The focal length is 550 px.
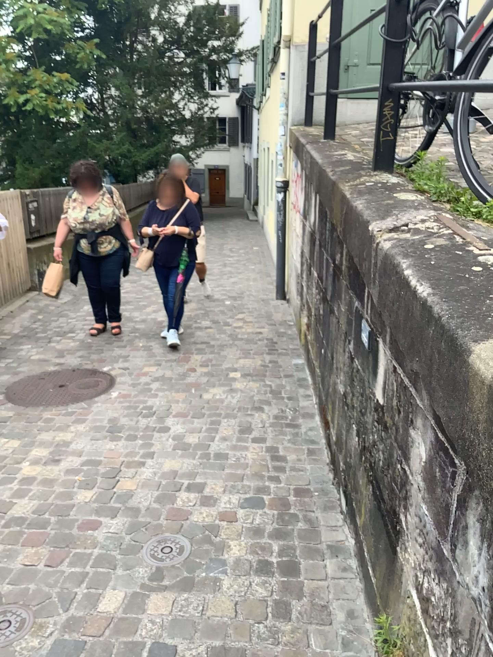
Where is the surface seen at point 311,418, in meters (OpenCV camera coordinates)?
(0.39, 0.58, 3.29)

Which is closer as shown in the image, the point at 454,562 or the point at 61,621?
the point at 454,562

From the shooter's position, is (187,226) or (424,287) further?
(187,226)

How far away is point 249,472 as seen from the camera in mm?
2680

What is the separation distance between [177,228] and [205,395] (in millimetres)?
1594

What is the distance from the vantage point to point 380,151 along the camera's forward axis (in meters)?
2.10

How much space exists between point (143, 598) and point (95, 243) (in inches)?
136

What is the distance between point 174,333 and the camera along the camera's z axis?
15.1 ft

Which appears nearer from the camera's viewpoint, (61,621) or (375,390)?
(375,390)

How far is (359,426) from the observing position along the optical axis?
1.82 metres

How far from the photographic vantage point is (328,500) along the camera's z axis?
2424 millimetres

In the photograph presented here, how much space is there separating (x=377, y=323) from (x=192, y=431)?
6.73 ft

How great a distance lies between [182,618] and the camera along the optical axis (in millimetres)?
1772

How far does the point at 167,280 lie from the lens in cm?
462

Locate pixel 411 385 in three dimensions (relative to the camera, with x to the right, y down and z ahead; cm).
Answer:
(38, 15, 125)

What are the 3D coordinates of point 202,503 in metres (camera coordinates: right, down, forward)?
(-0.19, 0.81, 2.43)

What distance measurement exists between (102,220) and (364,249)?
3683 millimetres

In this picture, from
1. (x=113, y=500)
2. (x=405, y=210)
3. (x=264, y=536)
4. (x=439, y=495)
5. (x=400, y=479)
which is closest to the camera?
(x=439, y=495)

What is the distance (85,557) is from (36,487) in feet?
2.04

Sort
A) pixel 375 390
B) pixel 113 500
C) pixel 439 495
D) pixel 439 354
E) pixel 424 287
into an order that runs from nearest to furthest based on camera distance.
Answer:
pixel 439 354
pixel 424 287
pixel 439 495
pixel 375 390
pixel 113 500

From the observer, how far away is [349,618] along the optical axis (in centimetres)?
177

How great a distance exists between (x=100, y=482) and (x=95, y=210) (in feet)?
9.12

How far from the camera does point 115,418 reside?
331 cm
